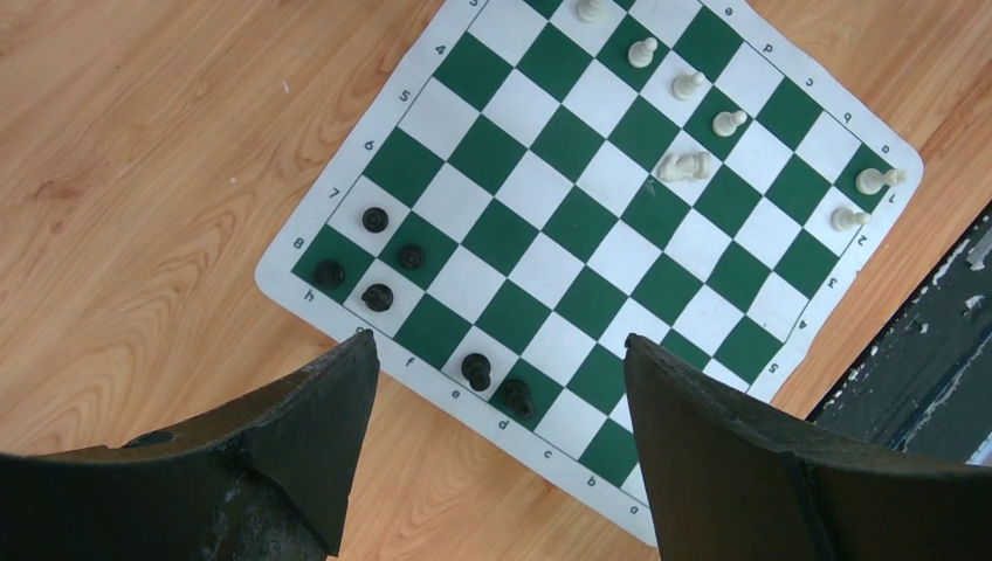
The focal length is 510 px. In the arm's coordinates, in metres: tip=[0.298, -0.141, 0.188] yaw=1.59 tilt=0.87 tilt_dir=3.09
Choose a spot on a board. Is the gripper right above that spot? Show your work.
Board: pixel (511, 139)
Going straight down, the gripper lands at: (476, 304)
Offset right in the image ≈ 0.020 m
Offset up in the image ≈ 0.106 m
Image right, in the arm's axes = (cos(yaw), sin(yaw)) = (cos(1.59), sin(1.59)) = (-0.019, 1.000)
Image up, in the arm's axes = (-sin(yaw), cos(yaw)) = (-1.000, -0.019)
Move = offset right × image right + offset up × image up = 0.020 × (-0.019, 1.000) + 0.106 × (-1.000, -0.019) = (-0.106, 0.018) m
Target = tip + move = (0.298, -0.141) + (-0.106, 0.018) = (0.192, -0.123) m
Distance to move = √((-0.106)² + 0.018²) = 0.108 m
Lined up (within 0.02 m)? 0.108 ≥ 0.02, so no
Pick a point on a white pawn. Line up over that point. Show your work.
White pawn: pixel (873, 180)
Going straight down, the gripper lands at: (476, 304)
Offset right in the image ≈ 0.272 m
Offset up in the image ≈ 0.088 m
Image right, in the arm's axes = (cos(yaw), sin(yaw)) = (cos(1.59), sin(1.59)) = (-0.019, 1.000)
Image up, in the arm's axes = (-sin(yaw), cos(yaw)) = (-1.000, -0.019)
Move = offset right × image right + offset up × image up = 0.272 × (-0.019, 1.000) + 0.088 × (-1.000, -0.019) = (-0.093, 0.270) m
Target = tip + move = (0.298, -0.141) + (-0.093, 0.270) = (0.205, 0.129) m
Distance to move = √((-0.093)² + 0.270²) = 0.286 m
Lined up to begin with (within 0.02 m)? 0.286 ≥ 0.02, so no
